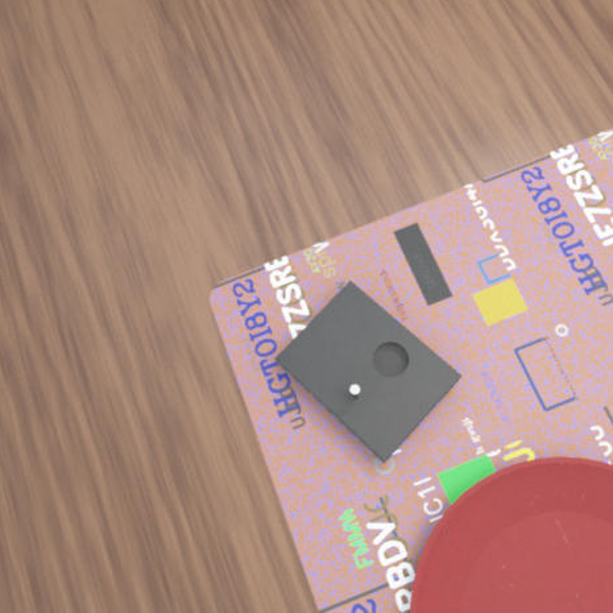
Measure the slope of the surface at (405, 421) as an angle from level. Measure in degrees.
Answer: 0 deg
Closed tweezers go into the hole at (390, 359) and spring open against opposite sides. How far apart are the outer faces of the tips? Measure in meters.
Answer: 0.02 m
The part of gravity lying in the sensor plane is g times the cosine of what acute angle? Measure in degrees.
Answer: 72 deg
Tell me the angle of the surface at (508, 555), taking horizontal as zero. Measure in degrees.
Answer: 0 deg
